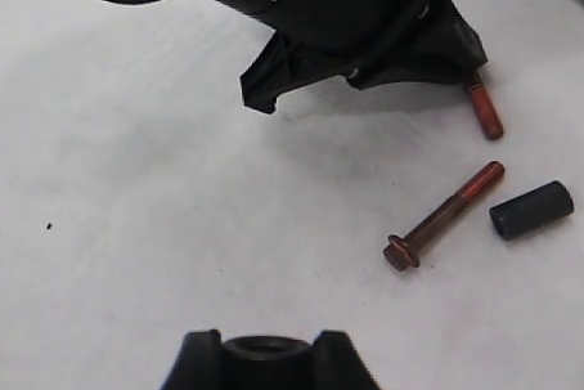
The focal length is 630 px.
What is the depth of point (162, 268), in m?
0.351
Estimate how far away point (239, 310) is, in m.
0.332
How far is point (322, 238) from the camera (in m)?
0.334
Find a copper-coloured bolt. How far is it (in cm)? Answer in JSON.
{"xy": [475, 86], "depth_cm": 33.1}
